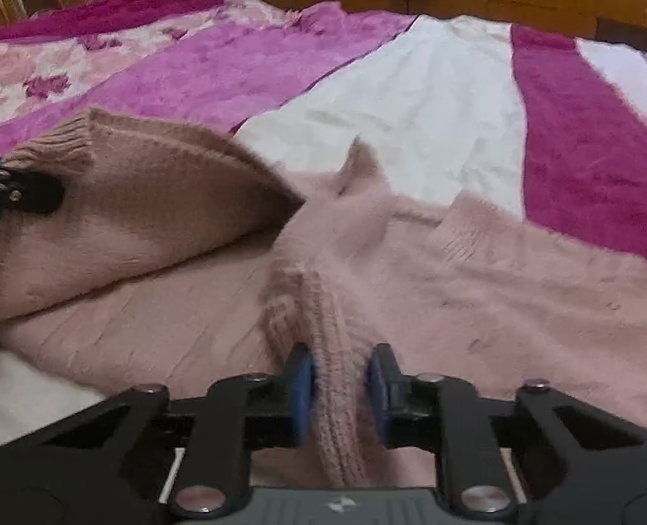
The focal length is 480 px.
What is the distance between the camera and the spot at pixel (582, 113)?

21.3 inches

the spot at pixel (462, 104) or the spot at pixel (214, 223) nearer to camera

the spot at pixel (214, 223)

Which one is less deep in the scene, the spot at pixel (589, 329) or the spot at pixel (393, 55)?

the spot at pixel (589, 329)

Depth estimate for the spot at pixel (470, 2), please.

76.7 inches

